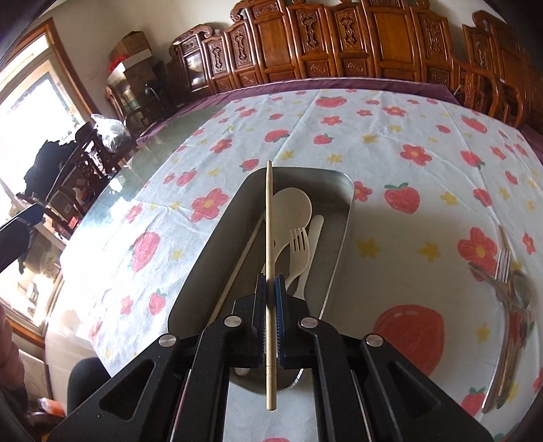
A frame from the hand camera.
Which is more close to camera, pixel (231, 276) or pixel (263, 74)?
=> Pixel (231, 276).
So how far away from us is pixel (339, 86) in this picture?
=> 771 mm.
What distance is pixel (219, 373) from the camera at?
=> 53 mm.
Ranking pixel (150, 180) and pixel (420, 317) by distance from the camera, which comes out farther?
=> Pixel (150, 180).
